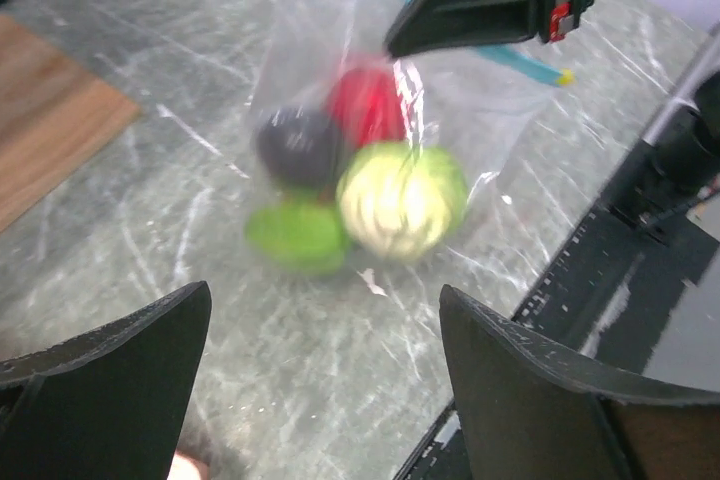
the red fruit at (365, 104) along-axis distance ahead of gripper	199 millimetres.
L/R offset from the gripper to the red fruit at (365, 104)	Right: 21 millimetres.
